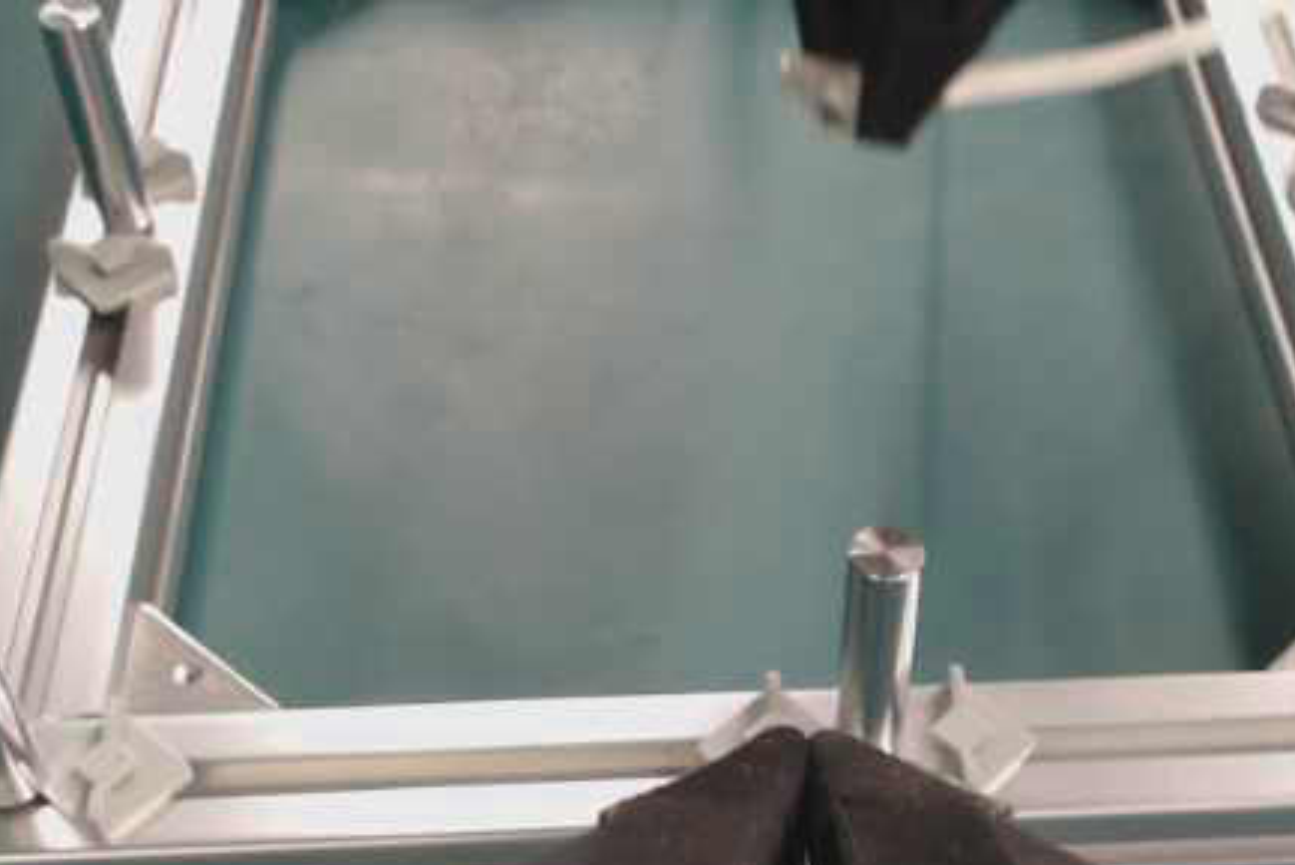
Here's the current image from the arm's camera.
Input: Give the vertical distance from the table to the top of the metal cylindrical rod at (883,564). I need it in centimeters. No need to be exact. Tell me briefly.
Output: The top of the metal cylindrical rod at (883,564) is 8 cm above the table.
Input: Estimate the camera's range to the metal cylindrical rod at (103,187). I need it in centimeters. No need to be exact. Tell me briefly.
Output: Along the camera's viewing axis, the metal cylindrical rod at (103,187) is 41 cm out.
